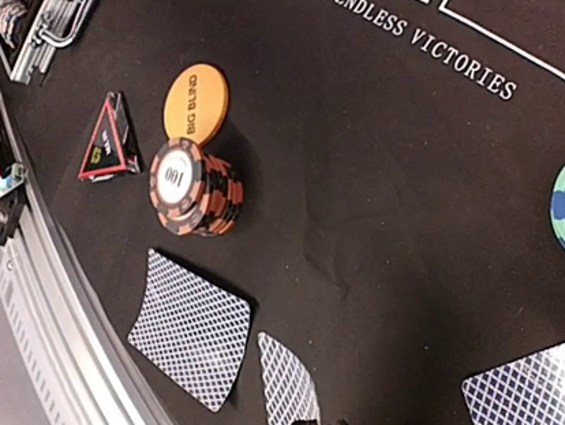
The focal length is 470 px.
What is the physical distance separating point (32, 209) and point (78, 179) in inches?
3.95

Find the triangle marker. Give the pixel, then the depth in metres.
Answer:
(111, 138), 0.292 metres

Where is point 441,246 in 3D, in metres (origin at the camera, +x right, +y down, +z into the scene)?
(0.061, 0.013, 0.170)

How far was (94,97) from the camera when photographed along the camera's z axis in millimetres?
329

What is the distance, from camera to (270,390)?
8.30 inches

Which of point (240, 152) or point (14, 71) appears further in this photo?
point (14, 71)

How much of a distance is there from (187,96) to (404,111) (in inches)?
5.14

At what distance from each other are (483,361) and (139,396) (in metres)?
0.22

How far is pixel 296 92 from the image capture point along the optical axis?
21.6cm

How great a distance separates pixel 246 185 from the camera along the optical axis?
0.755 ft

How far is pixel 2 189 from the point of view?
39.5 cm

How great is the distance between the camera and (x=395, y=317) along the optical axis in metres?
0.18

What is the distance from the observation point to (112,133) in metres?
0.29

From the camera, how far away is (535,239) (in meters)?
0.15

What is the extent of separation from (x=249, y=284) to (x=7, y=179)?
31.0cm

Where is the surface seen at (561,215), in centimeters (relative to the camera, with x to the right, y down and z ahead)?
(9.5, 0.1, 14.0)

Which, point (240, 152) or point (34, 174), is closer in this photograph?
point (240, 152)

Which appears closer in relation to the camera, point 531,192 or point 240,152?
point 531,192
